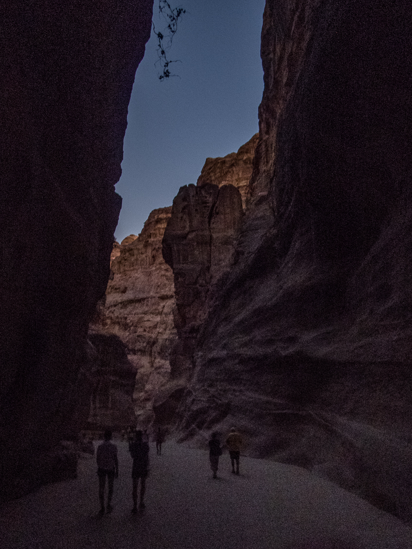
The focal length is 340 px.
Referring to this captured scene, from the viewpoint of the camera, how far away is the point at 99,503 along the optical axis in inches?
255

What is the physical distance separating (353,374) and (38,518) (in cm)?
700

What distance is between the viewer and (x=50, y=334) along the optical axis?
8163 mm

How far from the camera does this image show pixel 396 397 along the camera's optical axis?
658 cm

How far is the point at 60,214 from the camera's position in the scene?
701 centimetres

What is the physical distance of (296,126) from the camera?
10.4m

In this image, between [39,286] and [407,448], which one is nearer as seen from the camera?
[407,448]

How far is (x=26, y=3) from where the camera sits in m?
4.79

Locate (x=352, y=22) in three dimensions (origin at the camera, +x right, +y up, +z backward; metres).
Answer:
(2.72, 4.69, -6.43)

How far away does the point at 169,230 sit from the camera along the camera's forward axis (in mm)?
30707

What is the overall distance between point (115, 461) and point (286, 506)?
312 cm

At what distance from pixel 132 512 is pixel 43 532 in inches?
57.1

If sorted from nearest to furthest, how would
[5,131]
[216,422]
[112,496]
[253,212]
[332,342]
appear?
[5,131], [112,496], [332,342], [216,422], [253,212]

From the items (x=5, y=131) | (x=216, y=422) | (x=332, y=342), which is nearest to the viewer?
(x=5, y=131)

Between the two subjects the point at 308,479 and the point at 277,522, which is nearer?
the point at 277,522

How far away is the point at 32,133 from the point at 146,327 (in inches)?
1804

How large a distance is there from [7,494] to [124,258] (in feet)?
184

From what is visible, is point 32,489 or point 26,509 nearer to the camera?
point 26,509

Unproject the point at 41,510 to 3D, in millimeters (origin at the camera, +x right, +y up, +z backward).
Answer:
(-2911, -4198, -6029)

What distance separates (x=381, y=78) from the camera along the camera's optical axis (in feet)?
22.0

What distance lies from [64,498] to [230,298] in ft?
39.8

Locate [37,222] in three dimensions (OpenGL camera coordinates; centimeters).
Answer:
(-312, 95, -635)

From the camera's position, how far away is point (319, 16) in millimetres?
8057
